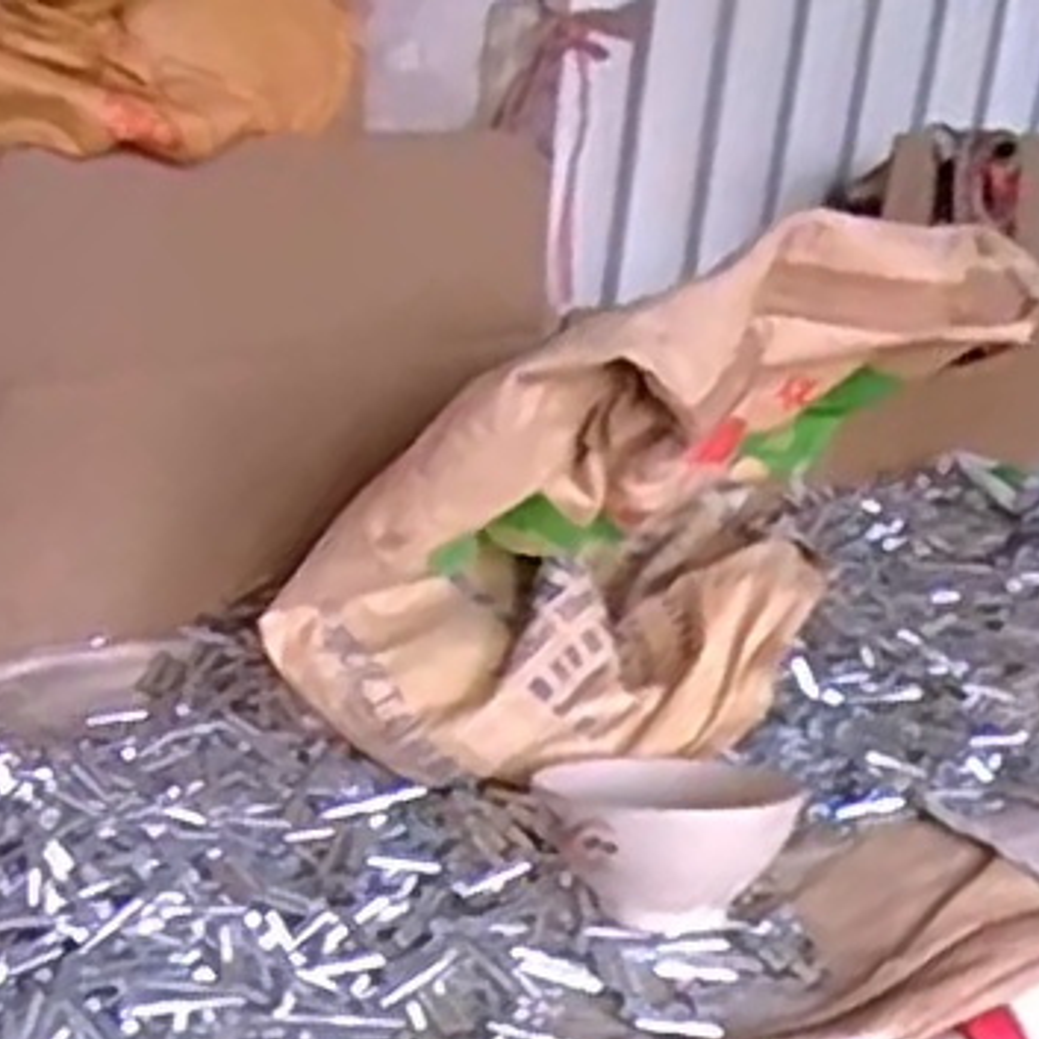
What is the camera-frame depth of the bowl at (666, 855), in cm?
94.8
